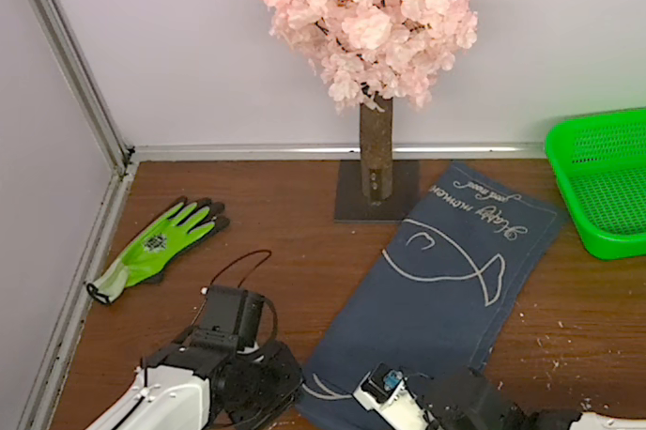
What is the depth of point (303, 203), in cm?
116.0
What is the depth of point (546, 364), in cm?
96.8
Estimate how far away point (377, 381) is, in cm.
72.5
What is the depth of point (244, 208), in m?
1.152
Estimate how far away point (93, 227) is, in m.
1.195
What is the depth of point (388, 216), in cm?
114.4
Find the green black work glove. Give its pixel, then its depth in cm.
(192, 220), 111.5 cm
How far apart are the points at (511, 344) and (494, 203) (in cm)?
26.9
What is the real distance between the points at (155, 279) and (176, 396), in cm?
51.3
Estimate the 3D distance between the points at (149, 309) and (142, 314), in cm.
1.6
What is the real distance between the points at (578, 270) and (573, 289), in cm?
4.1
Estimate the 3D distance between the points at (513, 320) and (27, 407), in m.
0.718
